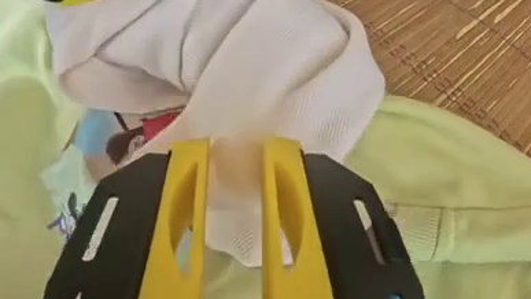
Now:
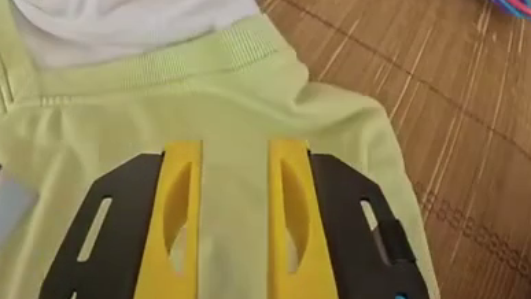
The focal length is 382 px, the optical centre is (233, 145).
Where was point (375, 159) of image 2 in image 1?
out of view
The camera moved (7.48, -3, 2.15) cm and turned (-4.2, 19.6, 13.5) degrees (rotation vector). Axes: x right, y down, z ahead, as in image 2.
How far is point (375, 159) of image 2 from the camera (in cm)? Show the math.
Match in image 1: out of view, so can't triangulate
Depth by eye: about 24.2 cm
